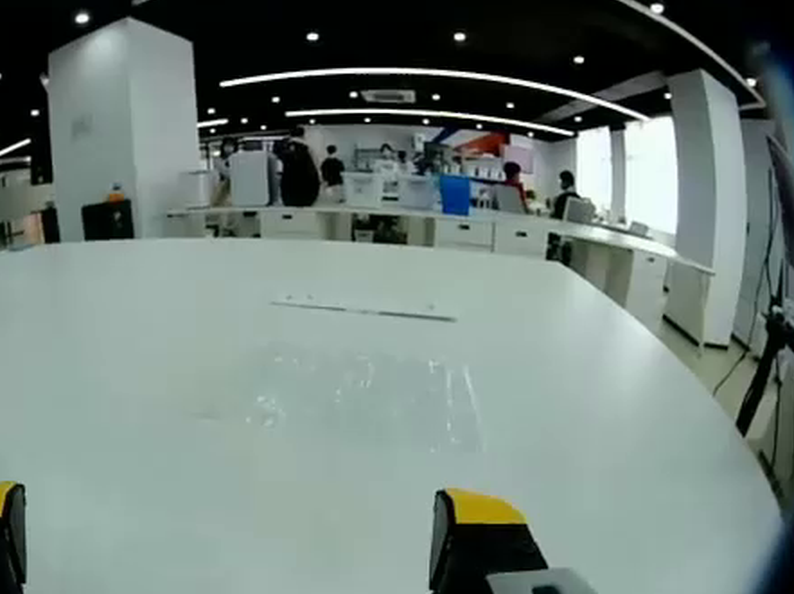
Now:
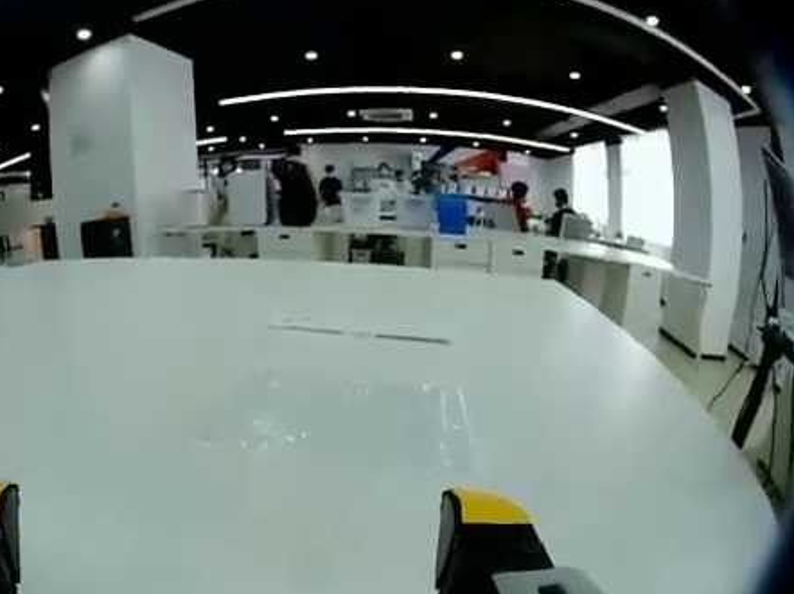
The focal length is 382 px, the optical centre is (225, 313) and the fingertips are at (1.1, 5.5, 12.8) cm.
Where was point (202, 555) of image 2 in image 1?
[204, 535]
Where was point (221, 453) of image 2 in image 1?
[224, 431]
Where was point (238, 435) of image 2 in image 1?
[241, 411]
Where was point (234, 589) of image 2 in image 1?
[237, 571]
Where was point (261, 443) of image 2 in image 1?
[266, 419]
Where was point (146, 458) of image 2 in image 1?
[148, 437]
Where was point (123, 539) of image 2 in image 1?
[125, 519]
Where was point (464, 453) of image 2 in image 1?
[471, 432]
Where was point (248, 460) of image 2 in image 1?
[251, 438]
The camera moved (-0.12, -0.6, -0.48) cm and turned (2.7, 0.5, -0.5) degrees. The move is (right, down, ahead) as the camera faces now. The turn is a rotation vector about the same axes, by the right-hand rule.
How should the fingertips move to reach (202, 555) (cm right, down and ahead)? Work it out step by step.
Same point in image 1: (204, 535)
Lens distortion: too large to triangulate
Estimated depth ≈ 20.9 cm
Right of the camera ≈ -1.5 cm
Down from the camera ≈ 15.5 cm
From the fingertips = (right, down, depth) - fingertips = (-1.5, 15.5, 20.9) - (1.1, 5.5, 12.8) = (-2.6, 10.0, 8.1) cm
Would the fingertips close on that exact spot? no
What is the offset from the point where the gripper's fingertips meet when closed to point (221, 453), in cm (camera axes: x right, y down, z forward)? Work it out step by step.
Same point in image 1: (224, 431)
Lens distortion: small
With the camera's turn undone = (224, 431) rotated by (-2.7, -0.5, 0.5) degrees = (219, 451)
Disparity in x = 219 - 221 = -2 px, too small to triangulate
Estimated depth ≈ 31.8 cm
Right of the camera ≈ -0.3 cm
Down from the camera ≈ 12.2 cm
From the fingertips = (right, down, depth) - fingertips = (-0.3, 12.2, 31.8) - (1.1, 5.5, 12.8) = (-1.4, 6.7, 19.0) cm
Would the fingertips close on that exact spot? no
